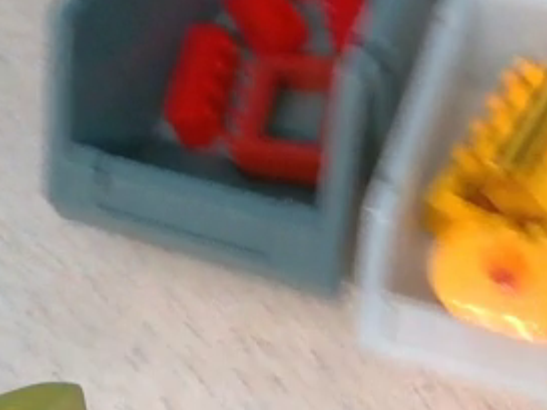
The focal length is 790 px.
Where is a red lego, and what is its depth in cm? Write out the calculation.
Pixel: (203, 75)
Edge pixels: (186, 145), (215, 25)
Apparent span = sqrt((215 - 186)**2 + (145 - 25)**2) = 123 px
Actual span ~ 7.1 cm
Distance from the camera = focal length * actual span / apparent span = 790 * 7.1 / 123 = 45.6 cm
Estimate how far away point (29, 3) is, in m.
0.535
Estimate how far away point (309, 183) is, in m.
0.406
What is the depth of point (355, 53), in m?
0.316
